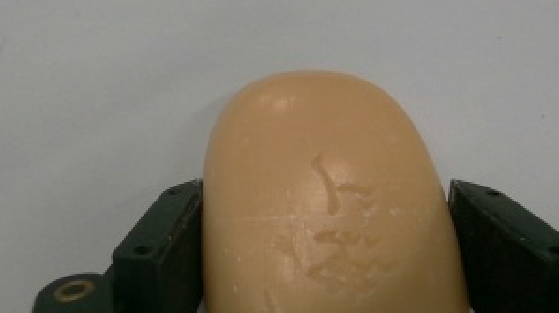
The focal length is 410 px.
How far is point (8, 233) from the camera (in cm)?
10.7
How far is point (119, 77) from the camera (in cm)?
12.7
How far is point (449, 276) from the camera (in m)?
0.079
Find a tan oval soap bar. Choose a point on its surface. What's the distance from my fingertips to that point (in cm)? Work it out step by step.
Where the fingertips would meet: pixel (320, 212), depth ~ 11.4 cm
Tan oval soap bar: pixel (336, 295), depth ~ 7.1 cm
Forward = object depth - fingertip depth = 7.1 - 11.4 = -4.3 cm
Right of the fingertips ~ -0.1 cm
Down from the fingertips ~ 1.2 cm
Distance = sqrt(forward**2 + right**2 + down**2) = sqrt((-4.3)**2 + (-0.1)**2 + 1.2**2) = 4.5 cm
